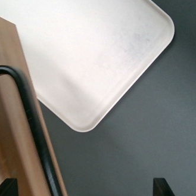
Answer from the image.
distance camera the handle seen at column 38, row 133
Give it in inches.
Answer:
Roughly 7.0 inches.
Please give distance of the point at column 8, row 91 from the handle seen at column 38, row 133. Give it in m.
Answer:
Roughly 0.056 meters.
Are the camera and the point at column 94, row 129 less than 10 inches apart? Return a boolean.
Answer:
False
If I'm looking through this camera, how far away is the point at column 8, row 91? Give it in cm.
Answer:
Roughly 20.7 centimeters.
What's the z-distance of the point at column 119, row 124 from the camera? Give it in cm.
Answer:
Roughly 44.1 centimeters.
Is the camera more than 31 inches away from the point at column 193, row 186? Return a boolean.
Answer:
False
